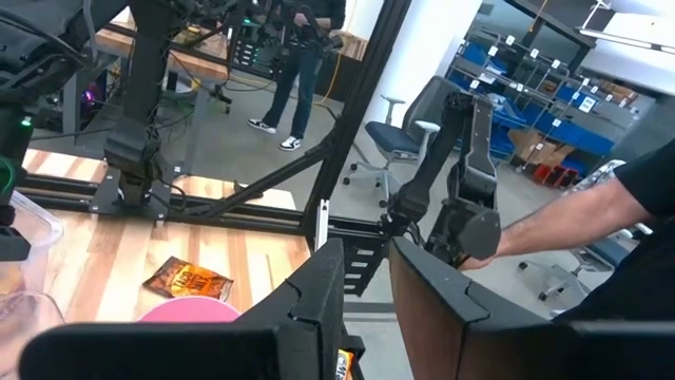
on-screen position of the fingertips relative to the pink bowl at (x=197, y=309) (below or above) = above
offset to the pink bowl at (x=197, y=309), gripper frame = left: 208 mm, then down: 257 mm, then forward: 290 mm
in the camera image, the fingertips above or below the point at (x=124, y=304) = above
